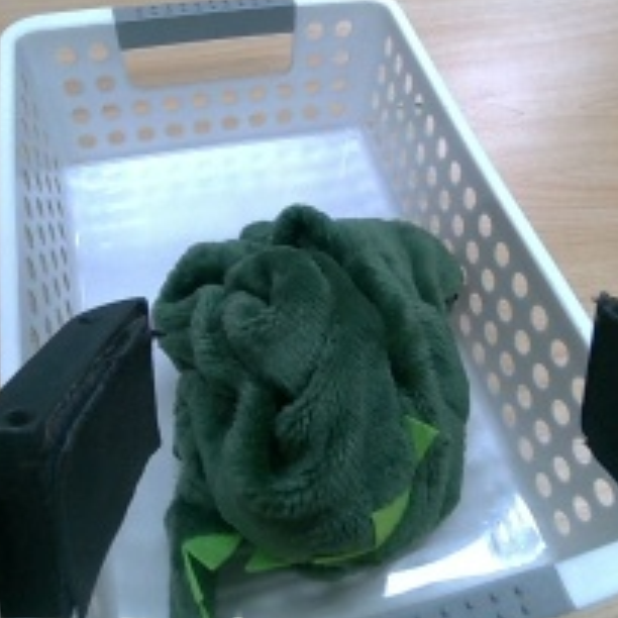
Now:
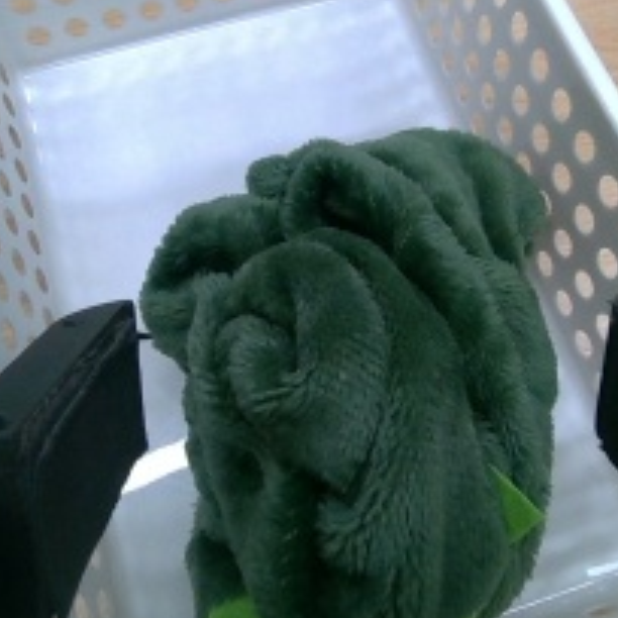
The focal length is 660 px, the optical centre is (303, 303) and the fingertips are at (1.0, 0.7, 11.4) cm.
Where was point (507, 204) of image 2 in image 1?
[431, 267]
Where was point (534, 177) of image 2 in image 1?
[455, 254]
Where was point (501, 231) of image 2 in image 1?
[426, 283]
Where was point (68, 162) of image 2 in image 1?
[98, 234]
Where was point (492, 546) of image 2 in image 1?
[401, 451]
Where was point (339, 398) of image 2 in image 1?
[297, 324]
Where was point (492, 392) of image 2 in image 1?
[408, 364]
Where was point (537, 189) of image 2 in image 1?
[457, 262]
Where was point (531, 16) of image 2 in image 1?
[449, 139]
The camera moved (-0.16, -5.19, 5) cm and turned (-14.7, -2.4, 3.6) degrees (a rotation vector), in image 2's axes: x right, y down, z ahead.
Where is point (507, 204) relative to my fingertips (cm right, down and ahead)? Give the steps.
In image 1: (431, 267)
Lens distortion: small
Without the rotation = (431, 267) rotated by (14.7, 2.4, -3.6) degrees = (459, 80)
Parallax in y = 80 − 204 = -124 px
Pixels from centre = 80 − 303 = -223 px
Depth = (focal length × move down − pixels from centre × move ahead) ÷ parallax = (660 × (-5.19) − (-223) × 5) ÷ (-124) = (-3425.4 − (-1115)) ÷ (-124) = -2310.4 ÷ (-124) = 18.6 cm
Right of the camera = (x − centre x) × depth ÷ focal length = (507 − 303) × 18.6 ÷ 660 = 5.7 cm
Down from the camera = (y − centre y) × depth ÷ focal length = (204 − 303) × 18.6 ÷ 660 = -2.8 cm
Offset = (right, down, depth) − fingertips = (5.7, -2.8, 18.6) − (1.0, 0.7, 11.4) = (4.7, -3.5, 7.2) cm
Would the fingertips close on that exact spot? no
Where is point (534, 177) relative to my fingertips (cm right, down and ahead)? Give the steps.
In image 1: (455, 254)
Lens distortion: small
Without the rotation = (455, 254) rotated by (14.7, 2.4, -3.6) degrees = (485, 64)
Parallax in y = 64 − 177 = -113 px
Pixels from centre = 64 − 303 = -239 px
Depth = (focal length × move down − pixels from centre × move ahead) ÷ parallax = (660 × (-5.19) − (-239) × 5) ÷ (-113) = (-3425.4 − (-1195)) ÷ (-113) = -2230.4 ÷ (-113) = 19.7 cm
Right of the camera = (x − centre x) × depth ÷ focal length = (534 − 303) × 19.7 ÷ 660 = 6.9 cm
Down from the camera = (y − centre y) × depth ÷ focal length = (177 − 303) × 19.7 ÷ 660 = -3.8 cm
Offset = (right, down, depth) − fingertips = (6.9, -3.8, 19.7) − (1.0, 0.7, 11.4) = (5.9, -4.5, 8.3) cm
Would the fingertips close on that exact spot? no
